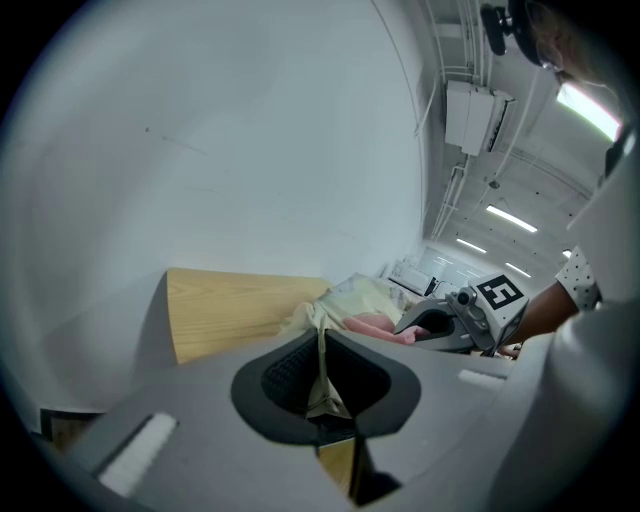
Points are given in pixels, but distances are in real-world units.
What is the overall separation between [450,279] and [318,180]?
4.89 m

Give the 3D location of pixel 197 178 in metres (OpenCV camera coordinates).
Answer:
(-0.247, -0.154, 0.233)

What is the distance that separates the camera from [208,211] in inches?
10.86

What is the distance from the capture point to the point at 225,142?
0.24 metres

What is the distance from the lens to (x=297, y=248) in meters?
0.53

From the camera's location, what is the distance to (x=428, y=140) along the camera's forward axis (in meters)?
1.37

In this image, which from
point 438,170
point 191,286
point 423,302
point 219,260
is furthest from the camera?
point 438,170

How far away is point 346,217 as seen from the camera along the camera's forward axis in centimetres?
68.8

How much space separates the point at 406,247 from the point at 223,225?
2.87 m

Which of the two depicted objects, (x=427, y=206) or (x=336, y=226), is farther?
(x=427, y=206)

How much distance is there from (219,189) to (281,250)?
25.7 centimetres

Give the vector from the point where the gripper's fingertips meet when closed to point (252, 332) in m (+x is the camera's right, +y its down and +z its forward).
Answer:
(-0.117, 0.071, 0.104)

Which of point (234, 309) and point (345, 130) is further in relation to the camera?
point (345, 130)

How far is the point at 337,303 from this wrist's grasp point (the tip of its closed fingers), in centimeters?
12.9

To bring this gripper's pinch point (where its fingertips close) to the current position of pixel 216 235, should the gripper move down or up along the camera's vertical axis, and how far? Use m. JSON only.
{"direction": "up", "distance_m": 0.100}

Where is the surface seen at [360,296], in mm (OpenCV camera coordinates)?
(71, 74, 260)

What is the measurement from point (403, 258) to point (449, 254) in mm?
2308

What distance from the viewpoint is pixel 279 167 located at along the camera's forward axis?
357 mm

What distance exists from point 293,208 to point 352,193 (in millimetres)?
332

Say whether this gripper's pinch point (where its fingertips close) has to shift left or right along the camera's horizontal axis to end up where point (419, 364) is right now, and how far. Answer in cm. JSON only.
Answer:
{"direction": "right", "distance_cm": 3.5}

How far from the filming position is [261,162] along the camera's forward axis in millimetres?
317

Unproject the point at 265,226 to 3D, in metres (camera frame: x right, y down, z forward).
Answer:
(-0.153, -0.080, 0.400)

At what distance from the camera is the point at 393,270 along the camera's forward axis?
1623 millimetres

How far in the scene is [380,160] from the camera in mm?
710

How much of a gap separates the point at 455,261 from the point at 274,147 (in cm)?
515.9

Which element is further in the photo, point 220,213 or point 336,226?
point 336,226

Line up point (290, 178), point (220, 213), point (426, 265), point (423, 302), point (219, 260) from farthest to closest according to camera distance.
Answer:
1. point (426, 265)
2. point (290, 178)
3. point (219, 260)
4. point (220, 213)
5. point (423, 302)
